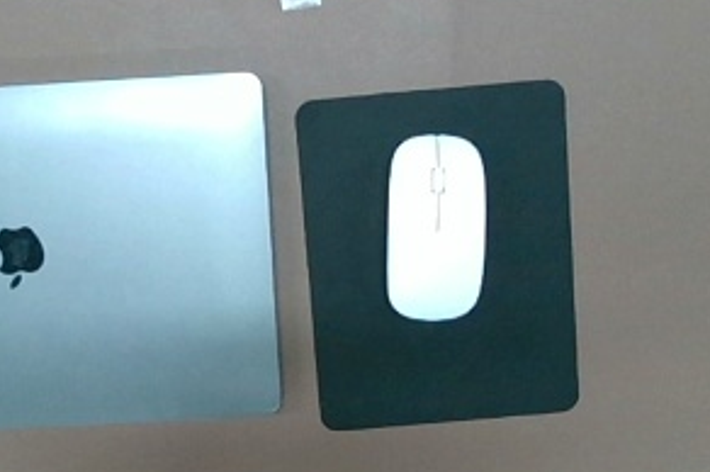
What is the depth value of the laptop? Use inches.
22.7
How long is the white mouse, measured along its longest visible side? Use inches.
4.5
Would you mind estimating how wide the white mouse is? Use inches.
2.3
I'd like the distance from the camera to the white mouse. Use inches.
22.6
